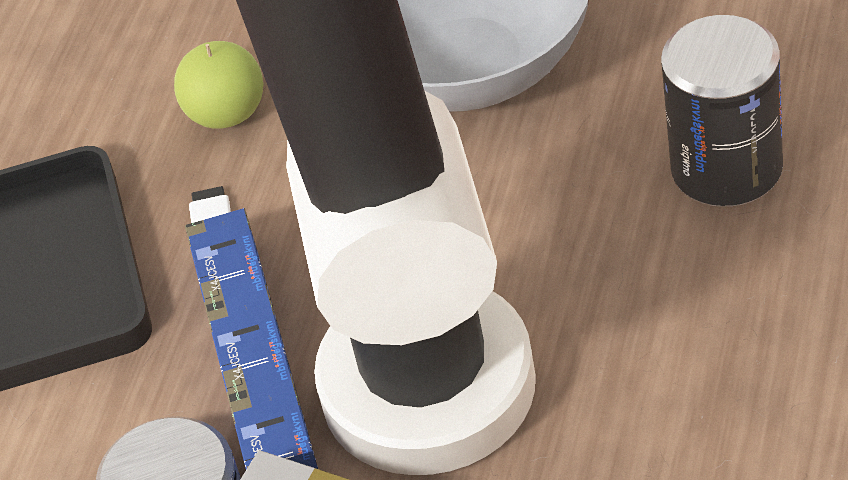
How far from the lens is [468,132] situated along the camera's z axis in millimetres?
1574

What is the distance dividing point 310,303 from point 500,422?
181mm

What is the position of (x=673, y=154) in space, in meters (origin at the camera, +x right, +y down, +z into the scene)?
(0.163, -0.056, 1.488)

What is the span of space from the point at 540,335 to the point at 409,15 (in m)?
0.309

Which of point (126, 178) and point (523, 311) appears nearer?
point (523, 311)

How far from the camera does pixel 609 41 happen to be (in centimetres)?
161.4

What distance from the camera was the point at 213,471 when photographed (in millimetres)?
1369

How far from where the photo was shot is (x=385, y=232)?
48.61 inches

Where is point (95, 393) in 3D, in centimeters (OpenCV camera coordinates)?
(-21.1, 9.9, 146.8)

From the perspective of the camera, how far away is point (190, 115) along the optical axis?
1.588m

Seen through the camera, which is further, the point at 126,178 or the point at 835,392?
the point at 126,178

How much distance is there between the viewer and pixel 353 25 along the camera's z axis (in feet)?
3.764

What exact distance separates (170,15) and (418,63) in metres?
0.204

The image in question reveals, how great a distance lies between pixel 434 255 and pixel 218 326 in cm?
23.4

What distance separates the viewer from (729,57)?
1.432 meters

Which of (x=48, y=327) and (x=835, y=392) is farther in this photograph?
(x=48, y=327)

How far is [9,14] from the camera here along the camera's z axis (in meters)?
1.723
